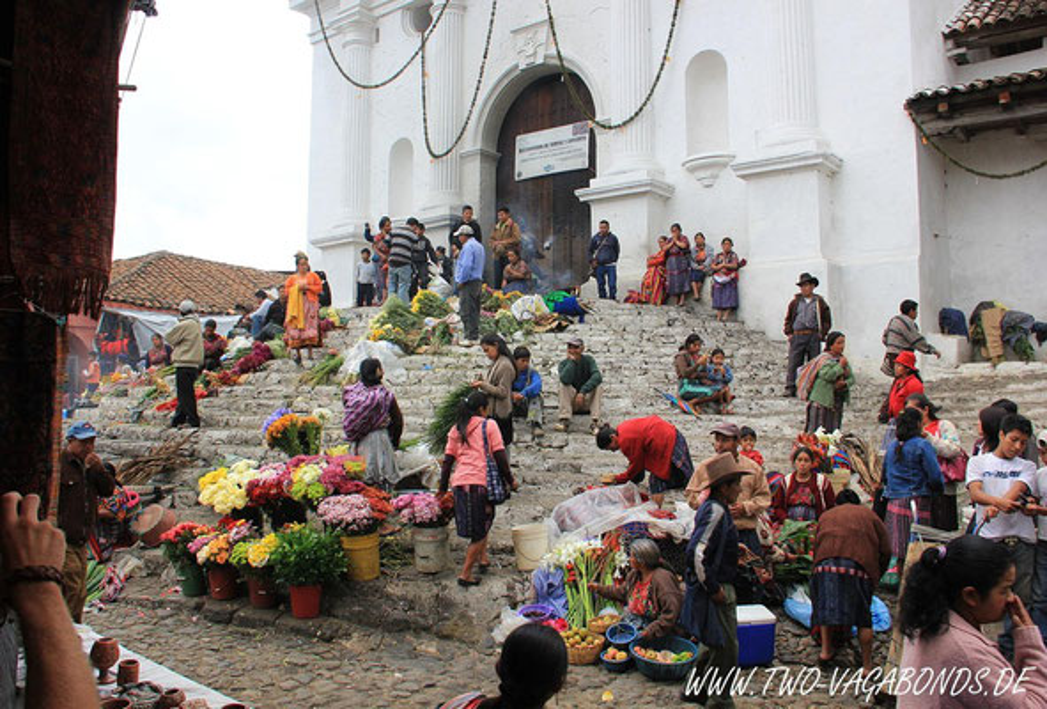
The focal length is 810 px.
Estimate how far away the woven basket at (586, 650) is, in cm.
531.2
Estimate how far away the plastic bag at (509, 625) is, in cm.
575.4
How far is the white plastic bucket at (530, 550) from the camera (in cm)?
648.0
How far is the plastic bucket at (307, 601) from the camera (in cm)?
631.2
